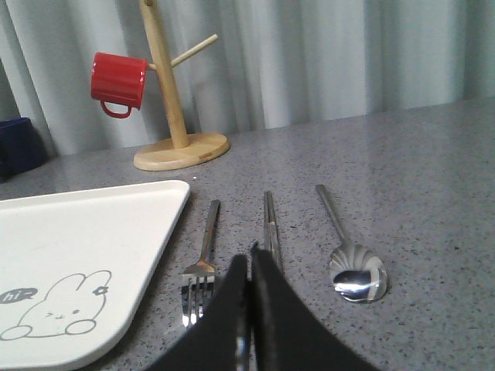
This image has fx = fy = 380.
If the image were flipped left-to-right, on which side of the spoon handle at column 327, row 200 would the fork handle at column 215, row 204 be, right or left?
Right
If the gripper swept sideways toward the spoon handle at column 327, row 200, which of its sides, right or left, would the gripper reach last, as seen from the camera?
Right
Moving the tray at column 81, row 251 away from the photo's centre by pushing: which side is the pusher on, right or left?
Right
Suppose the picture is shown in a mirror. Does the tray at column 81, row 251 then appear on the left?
No
